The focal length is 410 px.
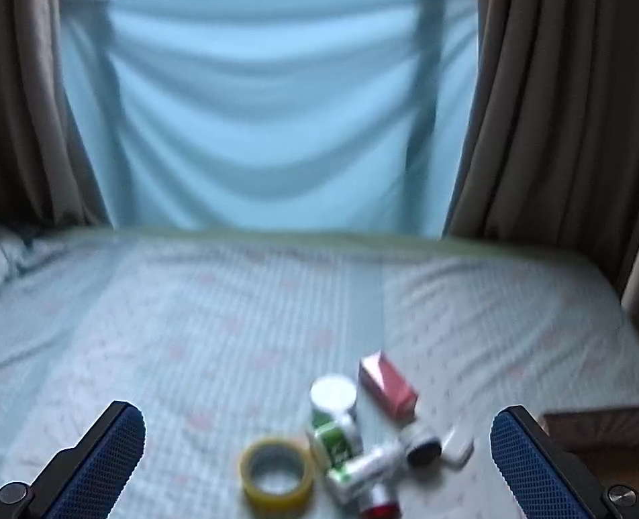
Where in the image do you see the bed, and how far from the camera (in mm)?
(186,349), 754 mm

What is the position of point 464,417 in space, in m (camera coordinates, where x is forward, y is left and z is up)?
(0.609, -0.240, -0.254)

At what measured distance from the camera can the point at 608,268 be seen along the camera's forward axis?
3.130 feet

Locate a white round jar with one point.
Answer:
(333, 396)

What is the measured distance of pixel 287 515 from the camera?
479 mm

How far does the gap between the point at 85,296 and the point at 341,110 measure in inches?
32.42

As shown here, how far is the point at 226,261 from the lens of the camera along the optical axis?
1009 mm

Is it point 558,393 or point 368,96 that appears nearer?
point 558,393

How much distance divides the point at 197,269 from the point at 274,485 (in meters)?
0.599

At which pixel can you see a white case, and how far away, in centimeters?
[458, 450], 54.7 centimeters

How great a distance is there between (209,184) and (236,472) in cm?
88.4

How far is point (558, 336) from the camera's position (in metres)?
0.754

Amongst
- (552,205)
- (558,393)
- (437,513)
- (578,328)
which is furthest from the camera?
(552,205)

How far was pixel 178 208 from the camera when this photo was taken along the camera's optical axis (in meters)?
1.249

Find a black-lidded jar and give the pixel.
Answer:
(422, 448)

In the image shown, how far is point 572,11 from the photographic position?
663mm

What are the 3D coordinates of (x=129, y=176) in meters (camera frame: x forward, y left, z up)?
(1.207, 0.604, 0.277)

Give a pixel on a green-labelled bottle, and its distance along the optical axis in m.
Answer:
(338, 441), 0.516 m

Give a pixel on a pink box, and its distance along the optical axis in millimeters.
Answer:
[388, 386], 619 millimeters

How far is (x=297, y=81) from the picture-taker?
1049 mm

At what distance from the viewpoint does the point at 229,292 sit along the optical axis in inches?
35.65

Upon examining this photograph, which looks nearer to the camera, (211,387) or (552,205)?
(211,387)

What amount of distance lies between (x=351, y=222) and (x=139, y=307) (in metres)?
0.668
